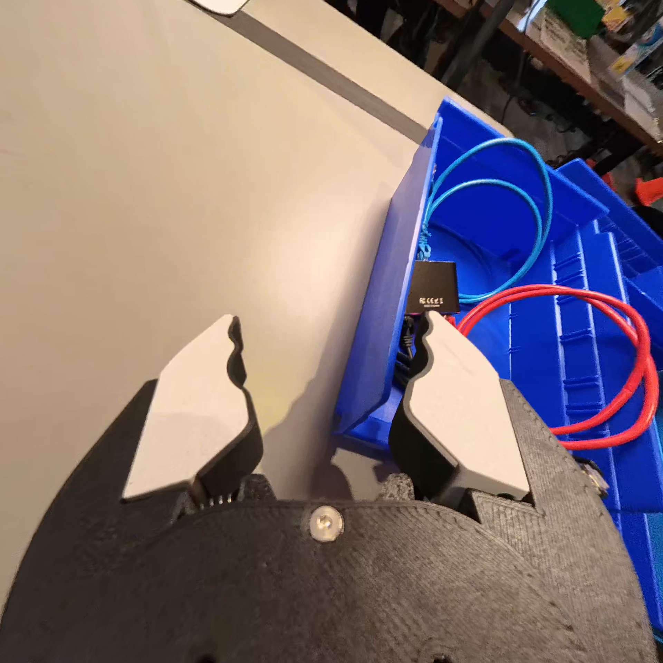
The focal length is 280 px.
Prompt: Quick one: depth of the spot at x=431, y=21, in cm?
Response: 130 cm

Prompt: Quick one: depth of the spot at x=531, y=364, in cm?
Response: 29 cm

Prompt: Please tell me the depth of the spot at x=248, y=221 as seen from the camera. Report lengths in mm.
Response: 255 mm

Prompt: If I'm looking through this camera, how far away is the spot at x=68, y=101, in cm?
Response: 23 cm

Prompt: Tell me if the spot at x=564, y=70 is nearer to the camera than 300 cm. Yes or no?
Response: Yes

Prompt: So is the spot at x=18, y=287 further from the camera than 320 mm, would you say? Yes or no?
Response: No

